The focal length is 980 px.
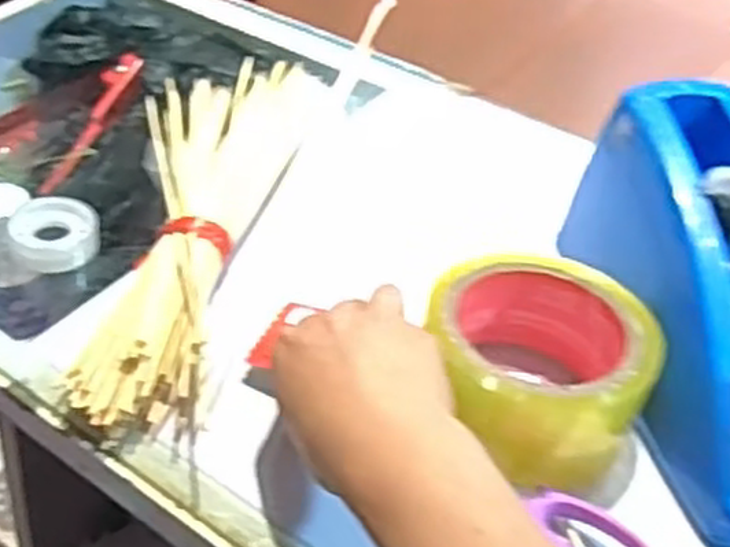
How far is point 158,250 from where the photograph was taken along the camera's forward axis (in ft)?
1.686

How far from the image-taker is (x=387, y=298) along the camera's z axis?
457 millimetres

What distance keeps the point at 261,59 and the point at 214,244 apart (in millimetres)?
204

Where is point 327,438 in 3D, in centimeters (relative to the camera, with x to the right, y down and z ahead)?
(-1.6, 6.3, 37.9)

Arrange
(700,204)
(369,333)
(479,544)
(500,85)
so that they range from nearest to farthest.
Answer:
(479,544)
(369,333)
(700,204)
(500,85)

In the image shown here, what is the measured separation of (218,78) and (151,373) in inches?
12.52

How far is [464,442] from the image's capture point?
0.356 m

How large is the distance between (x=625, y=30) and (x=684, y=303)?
0.517m

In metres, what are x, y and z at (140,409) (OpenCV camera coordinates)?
(-0.104, 0.063, 0.442)

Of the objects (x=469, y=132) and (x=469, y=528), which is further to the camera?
(x=469, y=132)

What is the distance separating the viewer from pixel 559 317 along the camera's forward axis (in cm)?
50.7

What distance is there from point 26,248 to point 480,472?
300 millimetres

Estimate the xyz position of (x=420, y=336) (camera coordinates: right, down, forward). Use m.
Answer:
(0.021, 0.027, 0.425)

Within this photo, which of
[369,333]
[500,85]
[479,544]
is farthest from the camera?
[500,85]

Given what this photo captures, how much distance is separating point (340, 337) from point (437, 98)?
0.345 meters

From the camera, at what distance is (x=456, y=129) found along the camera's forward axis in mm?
692

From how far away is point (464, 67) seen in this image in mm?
928

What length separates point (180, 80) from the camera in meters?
0.694

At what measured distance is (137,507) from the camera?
428 mm

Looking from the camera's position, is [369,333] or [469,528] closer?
[469,528]

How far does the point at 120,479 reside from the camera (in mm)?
431

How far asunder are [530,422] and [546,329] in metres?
0.074

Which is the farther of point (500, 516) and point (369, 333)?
point (369, 333)
